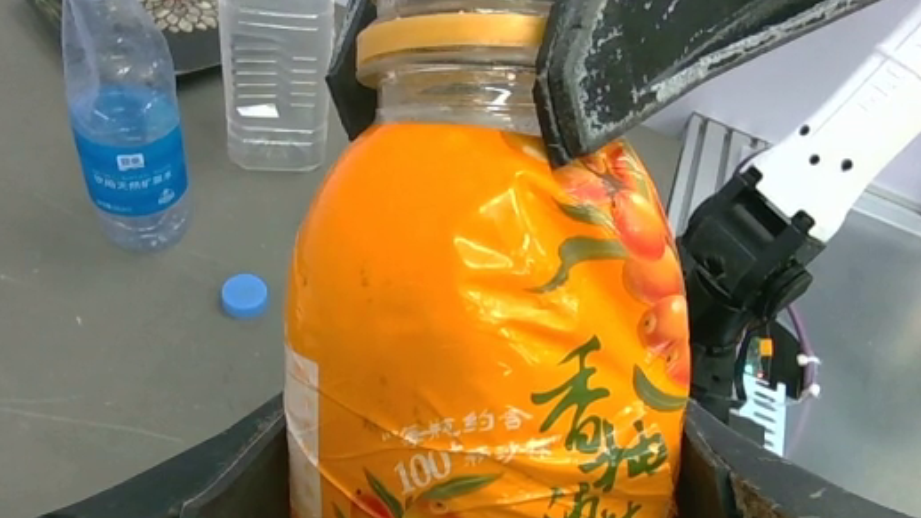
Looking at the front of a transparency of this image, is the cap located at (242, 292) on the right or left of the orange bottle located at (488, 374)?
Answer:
left
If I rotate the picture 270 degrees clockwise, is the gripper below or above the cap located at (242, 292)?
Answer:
above
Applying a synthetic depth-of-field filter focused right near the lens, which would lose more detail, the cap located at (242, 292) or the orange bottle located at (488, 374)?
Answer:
the cap
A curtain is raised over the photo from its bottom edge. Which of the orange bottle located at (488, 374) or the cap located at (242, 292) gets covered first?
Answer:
the orange bottle
